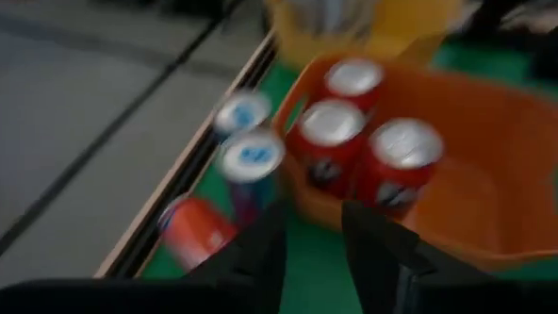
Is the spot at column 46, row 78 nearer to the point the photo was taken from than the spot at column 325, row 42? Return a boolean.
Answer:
false
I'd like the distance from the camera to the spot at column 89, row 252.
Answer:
roughly 1.21 meters
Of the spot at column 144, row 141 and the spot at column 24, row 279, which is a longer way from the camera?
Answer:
the spot at column 144, row 141
